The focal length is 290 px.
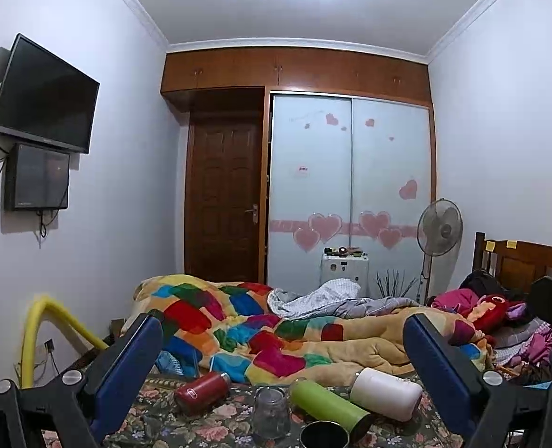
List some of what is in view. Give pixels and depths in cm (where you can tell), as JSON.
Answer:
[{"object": "cup", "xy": [323, 443], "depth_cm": 34.2}, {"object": "bed", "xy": [329, 336], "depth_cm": 96.1}, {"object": "green bottle", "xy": [329, 407], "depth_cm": 42.7}, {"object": "white bottle", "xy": [386, 393], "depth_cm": 43.3}, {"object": "red bottle", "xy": [202, 393], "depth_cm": 47.5}, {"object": "clear glass", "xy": [271, 411]}]

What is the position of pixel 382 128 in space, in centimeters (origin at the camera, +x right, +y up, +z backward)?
(91.6, 83.1, -229.6)

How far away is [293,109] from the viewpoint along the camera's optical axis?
2.346 m

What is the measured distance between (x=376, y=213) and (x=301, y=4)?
1797mm

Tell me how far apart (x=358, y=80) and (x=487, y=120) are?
3.947ft

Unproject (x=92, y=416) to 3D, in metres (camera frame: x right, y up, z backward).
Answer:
(-0.055, -0.056, -0.058)

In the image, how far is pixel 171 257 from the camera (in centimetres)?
284.8

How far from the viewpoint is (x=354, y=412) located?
0.400 metres

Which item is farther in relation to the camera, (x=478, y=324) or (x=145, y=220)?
(x=145, y=220)

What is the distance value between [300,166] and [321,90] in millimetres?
708

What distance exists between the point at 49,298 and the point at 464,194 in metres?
2.681

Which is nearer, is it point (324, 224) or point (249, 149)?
point (324, 224)

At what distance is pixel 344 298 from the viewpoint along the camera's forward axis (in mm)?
1172

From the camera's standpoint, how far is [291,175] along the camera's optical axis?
2.369 meters

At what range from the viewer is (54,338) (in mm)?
1085

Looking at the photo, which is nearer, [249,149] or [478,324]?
[478,324]

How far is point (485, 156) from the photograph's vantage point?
1.515 m

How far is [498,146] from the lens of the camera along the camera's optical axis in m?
1.357
